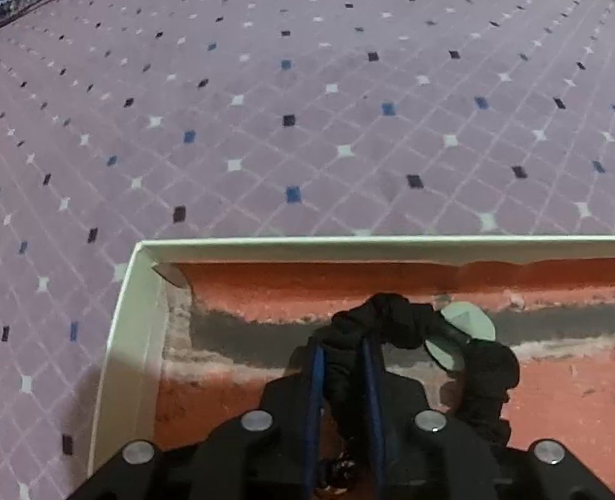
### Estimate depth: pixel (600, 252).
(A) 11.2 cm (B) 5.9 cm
(A) 11.2 cm

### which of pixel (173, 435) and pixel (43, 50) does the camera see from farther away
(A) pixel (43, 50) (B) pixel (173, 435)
(A) pixel (43, 50)

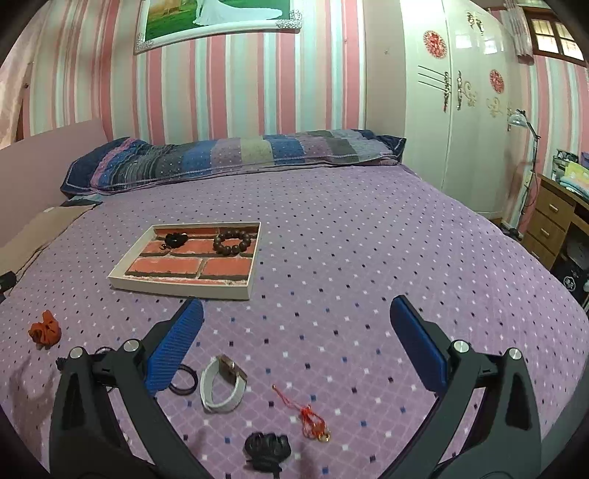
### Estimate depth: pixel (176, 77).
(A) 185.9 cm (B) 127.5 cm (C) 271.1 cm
(B) 127.5 cm

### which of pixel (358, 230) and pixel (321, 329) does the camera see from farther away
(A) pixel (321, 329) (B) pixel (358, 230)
(B) pixel (358, 230)

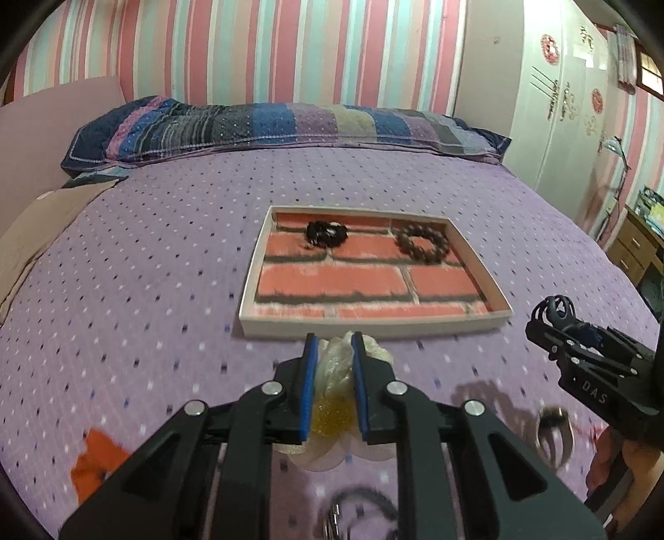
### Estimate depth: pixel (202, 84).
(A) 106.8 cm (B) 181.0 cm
(A) 106.8 cm

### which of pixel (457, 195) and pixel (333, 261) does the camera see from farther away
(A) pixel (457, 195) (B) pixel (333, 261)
(A) pixel (457, 195)

